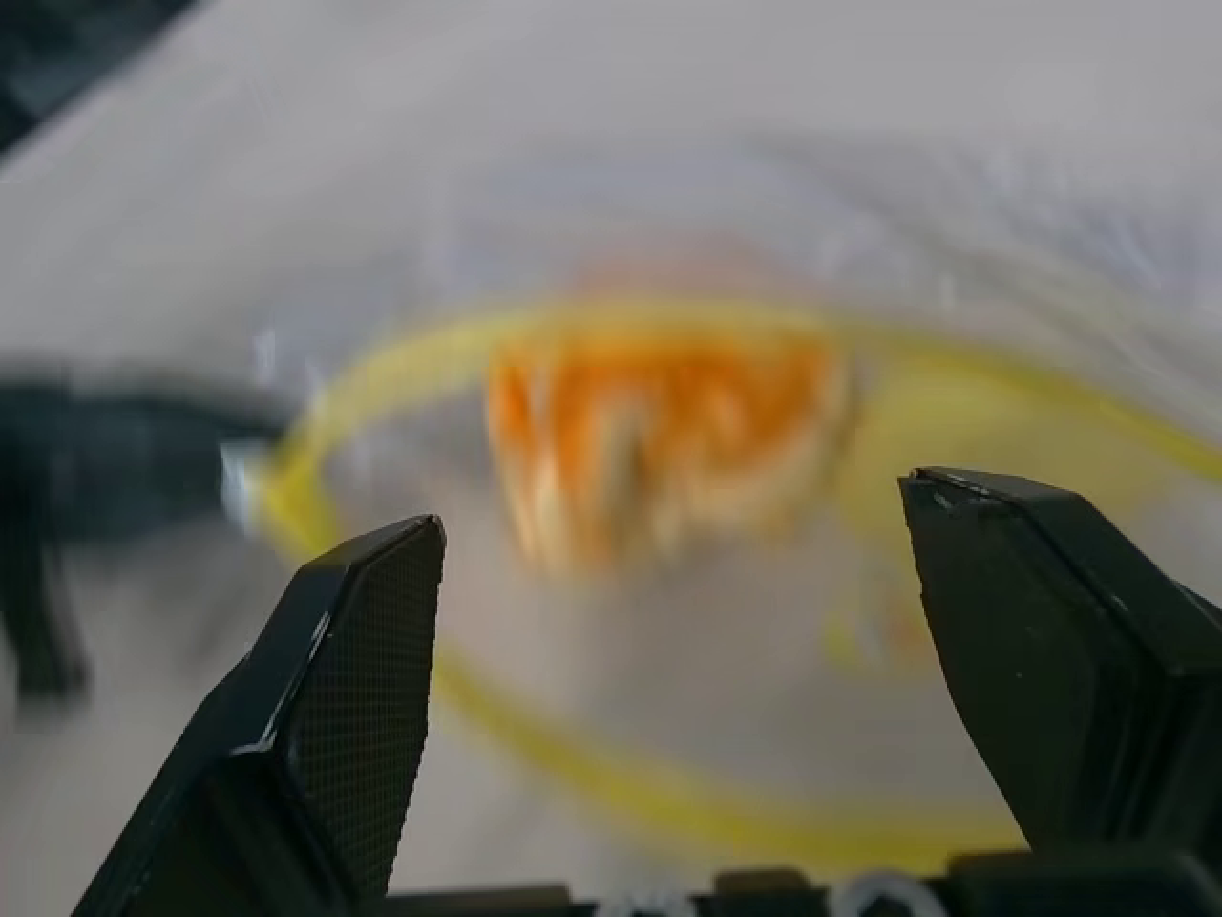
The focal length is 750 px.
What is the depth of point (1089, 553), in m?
0.067
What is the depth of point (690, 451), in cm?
17.8
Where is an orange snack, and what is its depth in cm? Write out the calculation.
Position in the image: (638, 453)
Edge pixels: (497, 463), (834, 442)
Size in pixels = sqrt((834 - 497)^2 + (463 - 442)^2) = 338 px
Physical size ≈ 8.2 cm
Depth = focal length * physical size / size in pixels = 750 * 8.2 / 338 = 18.2 cm
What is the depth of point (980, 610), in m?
0.079
